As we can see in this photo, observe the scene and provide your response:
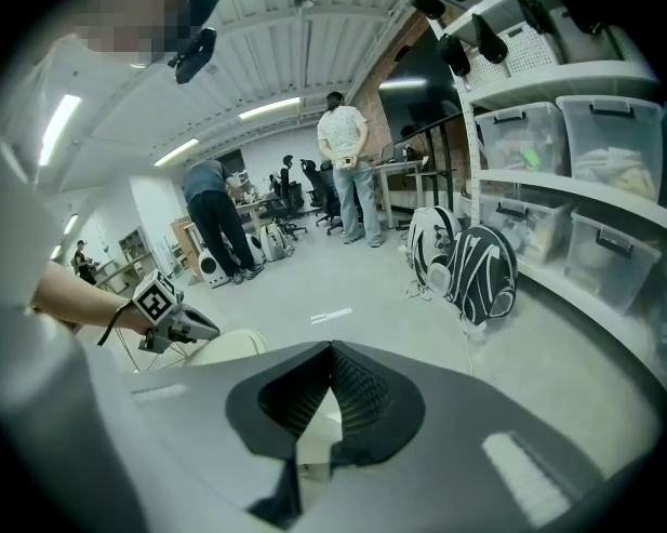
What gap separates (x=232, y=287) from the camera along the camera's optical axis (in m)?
1.537

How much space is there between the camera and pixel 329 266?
1.440 metres

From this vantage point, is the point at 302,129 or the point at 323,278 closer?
the point at 323,278

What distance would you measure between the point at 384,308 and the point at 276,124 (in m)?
4.779

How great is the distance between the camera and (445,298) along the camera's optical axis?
2.513ft

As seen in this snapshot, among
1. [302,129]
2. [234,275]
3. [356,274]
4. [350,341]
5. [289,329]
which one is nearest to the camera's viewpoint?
[350,341]

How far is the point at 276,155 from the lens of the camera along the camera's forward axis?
3.787m

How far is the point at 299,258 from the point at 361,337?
47.82 inches

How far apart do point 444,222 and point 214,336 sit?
1.038m

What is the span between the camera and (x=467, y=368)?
456mm

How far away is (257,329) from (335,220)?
2.266 meters

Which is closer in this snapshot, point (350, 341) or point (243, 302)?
point (350, 341)

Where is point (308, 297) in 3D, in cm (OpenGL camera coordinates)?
(-17.0, -21.6, -110.4)

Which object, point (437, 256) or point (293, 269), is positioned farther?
point (293, 269)

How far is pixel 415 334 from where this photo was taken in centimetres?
66.5

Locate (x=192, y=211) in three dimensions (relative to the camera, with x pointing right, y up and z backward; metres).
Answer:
(-1.162, 0.449, -1.062)

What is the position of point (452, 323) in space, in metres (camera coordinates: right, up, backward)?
(0.551, -0.269, -0.643)

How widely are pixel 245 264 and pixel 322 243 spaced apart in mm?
932

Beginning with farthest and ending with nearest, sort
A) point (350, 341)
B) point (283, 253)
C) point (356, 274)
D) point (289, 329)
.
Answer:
point (283, 253) > point (356, 274) > point (289, 329) > point (350, 341)

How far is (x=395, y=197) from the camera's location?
254.0 centimetres

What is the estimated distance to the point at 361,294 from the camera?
1004 millimetres

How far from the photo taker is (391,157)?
5.701 feet

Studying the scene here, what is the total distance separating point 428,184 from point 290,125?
381.7cm
